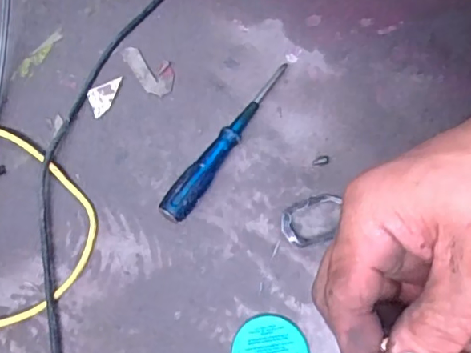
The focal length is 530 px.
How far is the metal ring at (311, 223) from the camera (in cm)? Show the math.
Edge pixels: (281, 220), (339, 220)
True size across the line of sight ≈ 5.3 cm
Size in the image = 339 − 281 = 58 px
Depth = focal length × true size ÷ size in the image = 530 × 5.3 ÷ 58 = 48.4 cm
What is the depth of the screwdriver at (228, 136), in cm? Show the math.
Edge pixels: (284, 62), (167, 217)
True size across the line of sight ≈ 18.9 cm
Size in the image = √((284 − 167)² + (217 − 62)²) = 194 px
Depth = focal length × true size ÷ size in the image = 530 × 18.9 ÷ 194 = 51.6 cm
